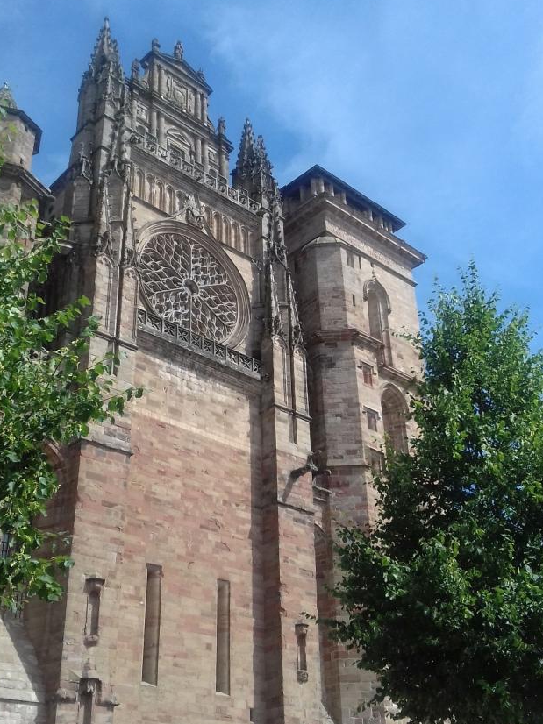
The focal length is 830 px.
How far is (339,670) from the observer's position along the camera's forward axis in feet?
71.4

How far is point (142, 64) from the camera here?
31345 mm

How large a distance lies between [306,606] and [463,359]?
784 cm

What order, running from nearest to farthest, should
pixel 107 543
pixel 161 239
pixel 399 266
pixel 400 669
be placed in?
pixel 400 669 → pixel 107 543 → pixel 161 239 → pixel 399 266

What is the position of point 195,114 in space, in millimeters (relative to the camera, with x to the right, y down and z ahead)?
(-2846, -9240, 31020)

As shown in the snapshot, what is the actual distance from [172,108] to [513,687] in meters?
23.1

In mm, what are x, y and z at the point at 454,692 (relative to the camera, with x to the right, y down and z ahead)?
(3041, 5493, 13812)

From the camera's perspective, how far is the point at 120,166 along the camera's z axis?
2270 centimetres

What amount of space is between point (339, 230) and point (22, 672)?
19441 mm

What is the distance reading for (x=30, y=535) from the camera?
10.4 metres

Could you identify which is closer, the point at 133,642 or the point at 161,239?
the point at 133,642

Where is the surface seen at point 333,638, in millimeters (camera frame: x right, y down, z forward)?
(1179, 5238, 15756)

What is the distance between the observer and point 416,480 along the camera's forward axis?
16.3 metres

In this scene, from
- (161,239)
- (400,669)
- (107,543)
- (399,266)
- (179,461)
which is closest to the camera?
(400,669)

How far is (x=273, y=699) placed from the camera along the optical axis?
64.1 ft

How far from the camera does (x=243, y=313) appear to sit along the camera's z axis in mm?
25389

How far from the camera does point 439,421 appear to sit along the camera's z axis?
16.0m

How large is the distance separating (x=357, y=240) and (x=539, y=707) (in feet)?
65.9

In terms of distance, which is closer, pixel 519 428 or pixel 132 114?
pixel 519 428

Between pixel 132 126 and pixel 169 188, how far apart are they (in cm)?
213

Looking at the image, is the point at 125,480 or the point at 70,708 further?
the point at 125,480

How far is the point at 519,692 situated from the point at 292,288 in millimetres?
14958

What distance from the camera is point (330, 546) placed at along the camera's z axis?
23381 millimetres
